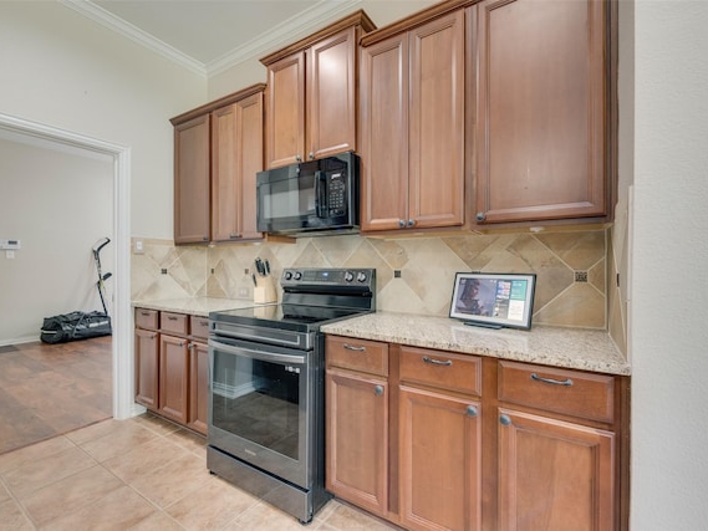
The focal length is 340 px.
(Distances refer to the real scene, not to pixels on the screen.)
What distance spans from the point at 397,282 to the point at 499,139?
96 centimetres

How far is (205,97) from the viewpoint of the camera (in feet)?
10.8

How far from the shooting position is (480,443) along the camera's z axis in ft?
4.01

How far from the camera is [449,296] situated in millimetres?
1877

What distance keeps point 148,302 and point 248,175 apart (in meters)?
1.26

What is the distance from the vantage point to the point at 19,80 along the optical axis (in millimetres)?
2196

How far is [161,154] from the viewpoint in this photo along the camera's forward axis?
2.92m

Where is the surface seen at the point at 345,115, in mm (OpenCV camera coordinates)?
(-46, -854, 1909)

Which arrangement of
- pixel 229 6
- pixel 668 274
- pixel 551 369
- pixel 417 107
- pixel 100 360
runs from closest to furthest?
pixel 668 274 < pixel 551 369 < pixel 417 107 < pixel 229 6 < pixel 100 360

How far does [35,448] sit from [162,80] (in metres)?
2.89

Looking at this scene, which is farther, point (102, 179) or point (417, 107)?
point (102, 179)

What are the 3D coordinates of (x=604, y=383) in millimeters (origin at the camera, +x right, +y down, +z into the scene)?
(766, 361, 1008)

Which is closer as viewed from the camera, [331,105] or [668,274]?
[668,274]

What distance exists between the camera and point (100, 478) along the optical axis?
1.91 m

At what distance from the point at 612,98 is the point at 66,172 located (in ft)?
23.0

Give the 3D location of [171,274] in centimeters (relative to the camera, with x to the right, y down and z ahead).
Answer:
(-159, 8, 298)

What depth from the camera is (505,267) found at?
1722 mm

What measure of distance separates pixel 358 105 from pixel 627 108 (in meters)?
1.25

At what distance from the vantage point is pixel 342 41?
6.32 feet

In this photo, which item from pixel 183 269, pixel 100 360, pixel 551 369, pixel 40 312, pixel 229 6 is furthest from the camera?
pixel 40 312

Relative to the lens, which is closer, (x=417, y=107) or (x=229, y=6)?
(x=417, y=107)

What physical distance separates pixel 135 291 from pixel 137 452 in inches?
46.0

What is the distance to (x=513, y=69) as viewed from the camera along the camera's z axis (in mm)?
1426
